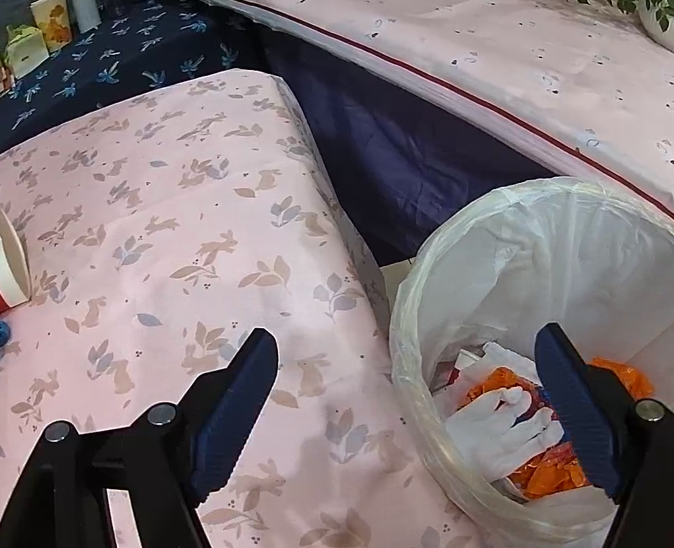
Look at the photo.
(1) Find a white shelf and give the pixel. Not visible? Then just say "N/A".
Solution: N/A
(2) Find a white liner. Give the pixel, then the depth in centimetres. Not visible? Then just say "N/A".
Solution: (632, 279), 27.7 cm
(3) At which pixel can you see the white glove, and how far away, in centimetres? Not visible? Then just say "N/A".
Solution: (494, 424), 33.7 cm
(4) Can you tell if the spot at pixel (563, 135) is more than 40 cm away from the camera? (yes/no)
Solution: No.
